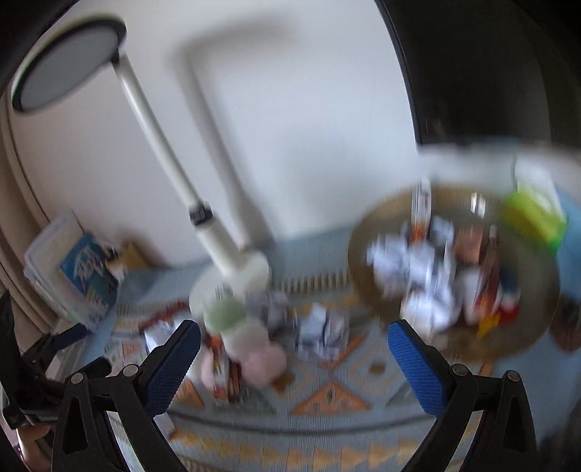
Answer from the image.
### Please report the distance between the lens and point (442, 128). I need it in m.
0.174m

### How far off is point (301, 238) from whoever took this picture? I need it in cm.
40.1cm

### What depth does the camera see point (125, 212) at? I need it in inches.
14.9in

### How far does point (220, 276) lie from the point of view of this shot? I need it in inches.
13.4in

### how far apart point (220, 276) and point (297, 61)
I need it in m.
0.338m

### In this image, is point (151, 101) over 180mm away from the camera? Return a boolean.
true

